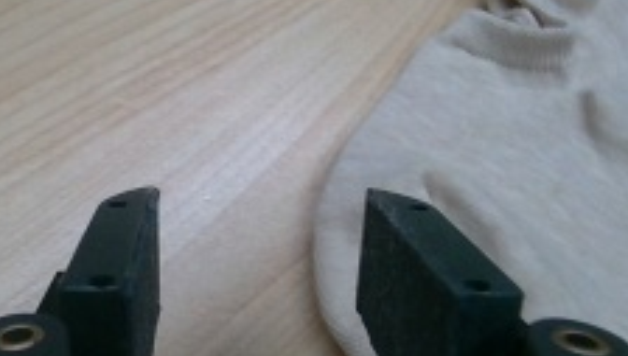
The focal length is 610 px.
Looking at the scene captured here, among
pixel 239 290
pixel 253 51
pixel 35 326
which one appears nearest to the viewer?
pixel 35 326

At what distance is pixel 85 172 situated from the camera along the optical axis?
146mm

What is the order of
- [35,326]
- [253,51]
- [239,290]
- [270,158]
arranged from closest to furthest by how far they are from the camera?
[35,326] < [239,290] < [270,158] < [253,51]

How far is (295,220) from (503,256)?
0.168 ft

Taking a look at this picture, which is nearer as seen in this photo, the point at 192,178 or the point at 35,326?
the point at 35,326

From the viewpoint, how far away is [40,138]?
14.9 centimetres

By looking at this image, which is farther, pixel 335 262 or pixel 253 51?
pixel 253 51

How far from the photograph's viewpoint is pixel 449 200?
165mm

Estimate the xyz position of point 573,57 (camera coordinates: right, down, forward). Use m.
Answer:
(0.073, -0.034, 0.193)

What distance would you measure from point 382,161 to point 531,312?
50mm

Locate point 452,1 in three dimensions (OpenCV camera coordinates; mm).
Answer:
(44, -58, 216)

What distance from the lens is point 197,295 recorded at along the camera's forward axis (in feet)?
0.44

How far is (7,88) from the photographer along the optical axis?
0.508 feet

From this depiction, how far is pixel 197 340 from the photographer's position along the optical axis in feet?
0.42

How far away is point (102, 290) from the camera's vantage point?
69 millimetres

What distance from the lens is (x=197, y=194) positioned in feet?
0.49

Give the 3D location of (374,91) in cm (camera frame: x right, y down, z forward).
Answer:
(1.6, -2.5, 18.4)

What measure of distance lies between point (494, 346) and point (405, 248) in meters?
0.02

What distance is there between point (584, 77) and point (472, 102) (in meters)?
0.04

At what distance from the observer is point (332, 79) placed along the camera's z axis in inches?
7.19

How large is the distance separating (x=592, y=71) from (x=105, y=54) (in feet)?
0.46

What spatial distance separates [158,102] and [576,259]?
0.374 feet

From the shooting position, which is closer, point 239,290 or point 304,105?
point 239,290
